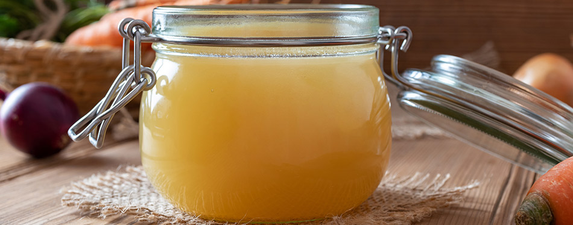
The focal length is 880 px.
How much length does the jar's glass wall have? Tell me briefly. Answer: Judging from the image, the jar's glass wall is about 0.099 m long.
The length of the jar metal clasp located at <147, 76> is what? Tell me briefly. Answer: The real-world length of the jar metal clasp located at <147, 76> comes to approximately 0.144 m.
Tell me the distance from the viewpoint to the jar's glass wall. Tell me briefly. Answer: From where the picture was taken, the jar's glass wall is about 0.341 m away.
